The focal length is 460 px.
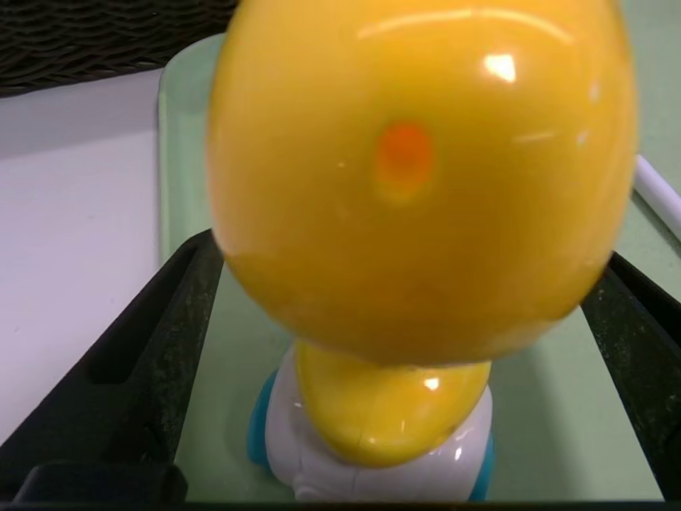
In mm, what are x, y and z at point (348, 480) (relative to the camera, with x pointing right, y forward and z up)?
(2, 90, -45)

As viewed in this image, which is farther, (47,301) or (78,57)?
(78,57)

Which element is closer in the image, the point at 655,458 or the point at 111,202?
the point at 655,458

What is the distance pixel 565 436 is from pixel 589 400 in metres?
0.013

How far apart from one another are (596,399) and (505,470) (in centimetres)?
3.4

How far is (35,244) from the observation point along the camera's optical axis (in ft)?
0.573

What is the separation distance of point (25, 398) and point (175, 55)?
17.0 cm

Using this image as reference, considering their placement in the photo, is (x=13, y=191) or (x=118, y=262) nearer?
(x=118, y=262)

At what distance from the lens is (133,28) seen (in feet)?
0.691

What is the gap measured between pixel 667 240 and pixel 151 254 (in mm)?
184

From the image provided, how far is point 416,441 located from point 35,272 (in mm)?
153

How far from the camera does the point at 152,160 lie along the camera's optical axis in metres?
0.197

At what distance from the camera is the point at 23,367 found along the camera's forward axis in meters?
0.146

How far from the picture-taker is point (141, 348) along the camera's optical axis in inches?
3.32

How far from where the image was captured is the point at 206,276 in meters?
0.110

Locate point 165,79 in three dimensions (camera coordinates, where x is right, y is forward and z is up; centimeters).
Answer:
(-7.9, 20.8, 7.9)

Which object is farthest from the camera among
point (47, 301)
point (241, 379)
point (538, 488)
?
point (47, 301)

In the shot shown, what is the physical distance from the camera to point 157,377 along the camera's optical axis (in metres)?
0.079

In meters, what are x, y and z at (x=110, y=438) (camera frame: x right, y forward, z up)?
(-0.033, 0.065, -0.026)

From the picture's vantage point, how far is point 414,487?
0.089m

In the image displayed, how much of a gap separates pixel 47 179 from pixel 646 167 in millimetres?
238

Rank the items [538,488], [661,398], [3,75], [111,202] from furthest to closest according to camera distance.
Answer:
[3,75] > [111,202] > [538,488] > [661,398]

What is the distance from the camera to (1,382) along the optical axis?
0.144 metres
